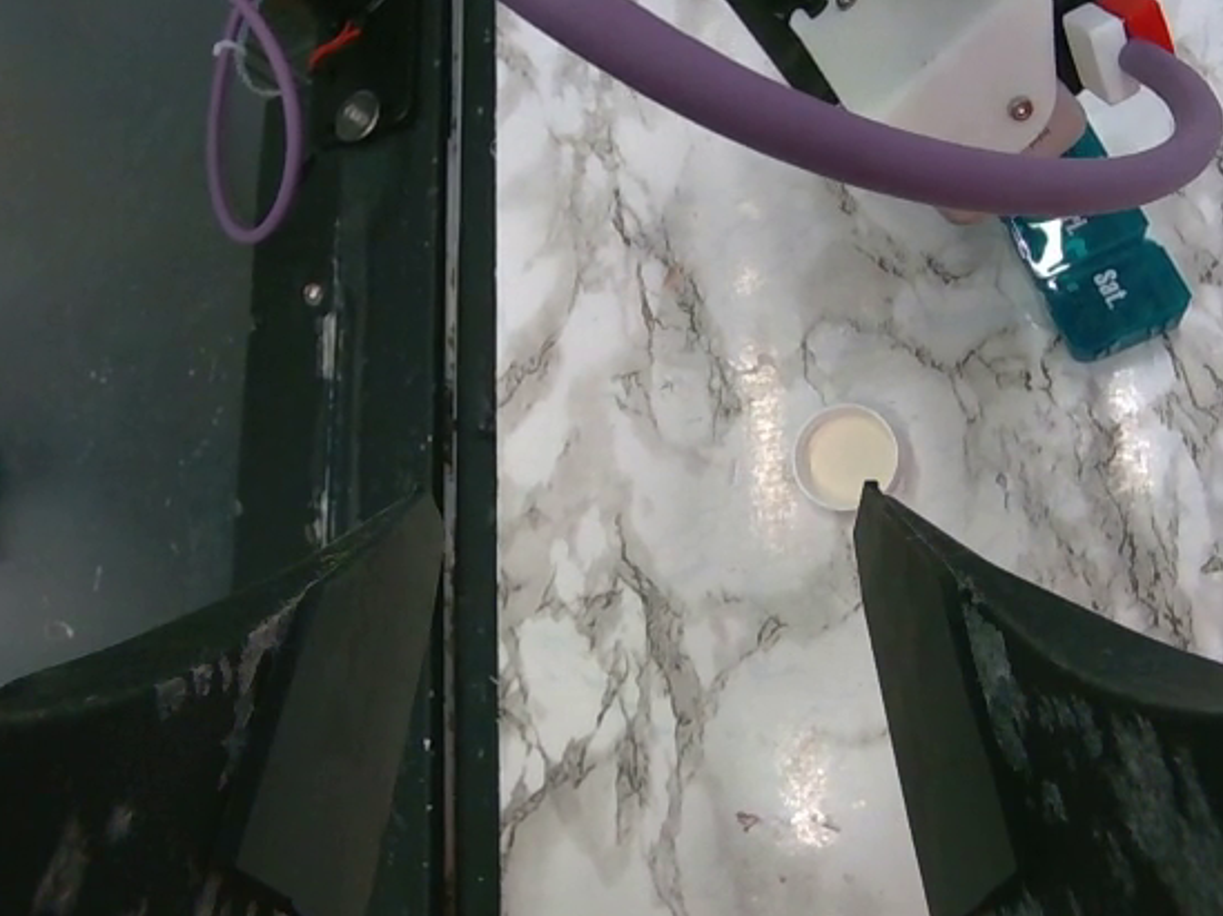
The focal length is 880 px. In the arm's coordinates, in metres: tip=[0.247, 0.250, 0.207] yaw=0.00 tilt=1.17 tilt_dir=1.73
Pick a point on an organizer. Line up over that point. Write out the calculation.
Organizer: pixel (1099, 277)
Going straight down, the gripper lands at: (861, 586)
Gap right in the picture ≈ 0.092 m
Gap up in the picture ≈ 0.096 m
Picture right, in the arm's axes = (cos(yaw), sin(yaw)) = (cos(0.00), sin(0.00)) = (1.000, 0.000)
Picture up, in the arm's axes = (-sin(yaw), cos(yaw)) = (0.000, 1.000)
Move = gap right * picture right + gap up * picture up = 0.092 * (1.000, 0.000) + 0.096 * (0.000, 1.000) = (0.092, 0.096) m
Goal = tip + move = (0.247, 0.250) + (0.092, 0.096) = (0.339, 0.346) m
Distance to move = sqrt(0.092^2 + 0.096^2) = 0.133 m
Lined up to begin with (within 0.02 m)? 0.133 >= 0.02, so no
